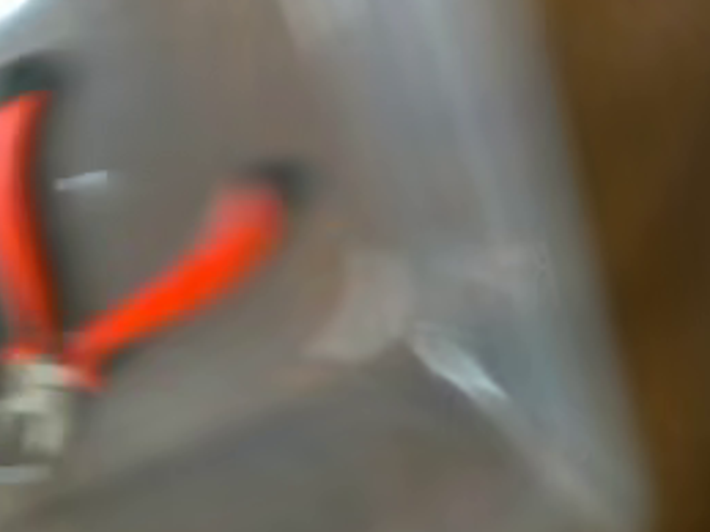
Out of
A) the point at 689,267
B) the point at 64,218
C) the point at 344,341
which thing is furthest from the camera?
the point at 689,267

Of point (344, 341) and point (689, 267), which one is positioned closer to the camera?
point (344, 341)

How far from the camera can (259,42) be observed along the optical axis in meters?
0.25

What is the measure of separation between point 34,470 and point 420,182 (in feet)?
0.47

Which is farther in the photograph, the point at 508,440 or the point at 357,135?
the point at 508,440

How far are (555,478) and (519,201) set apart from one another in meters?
0.10

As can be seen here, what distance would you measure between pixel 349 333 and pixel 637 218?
0.10 meters

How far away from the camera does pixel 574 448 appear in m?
0.31

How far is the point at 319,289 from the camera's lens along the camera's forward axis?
0.903 ft

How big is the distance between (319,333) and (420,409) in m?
0.04

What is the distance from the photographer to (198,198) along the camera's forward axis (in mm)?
260

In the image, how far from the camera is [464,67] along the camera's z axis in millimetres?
268

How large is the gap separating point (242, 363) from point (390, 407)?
0.05 m

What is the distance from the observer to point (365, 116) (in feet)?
0.87

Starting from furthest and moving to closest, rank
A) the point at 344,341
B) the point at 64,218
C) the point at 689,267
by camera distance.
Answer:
the point at 689,267 → the point at 344,341 → the point at 64,218

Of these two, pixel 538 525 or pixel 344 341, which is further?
pixel 538 525

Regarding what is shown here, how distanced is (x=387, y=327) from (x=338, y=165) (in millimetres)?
54

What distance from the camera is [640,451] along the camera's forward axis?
31.6 cm

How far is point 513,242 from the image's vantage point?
28.6cm

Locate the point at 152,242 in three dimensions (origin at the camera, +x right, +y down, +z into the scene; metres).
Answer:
(-0.059, -0.007, 0.261)

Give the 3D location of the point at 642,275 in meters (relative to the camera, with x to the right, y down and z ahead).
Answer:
(0.097, 0.003, 0.299)

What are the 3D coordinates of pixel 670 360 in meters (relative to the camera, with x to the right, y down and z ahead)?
(0.109, 0.032, 0.310)

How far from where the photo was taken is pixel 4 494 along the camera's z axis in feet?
0.90
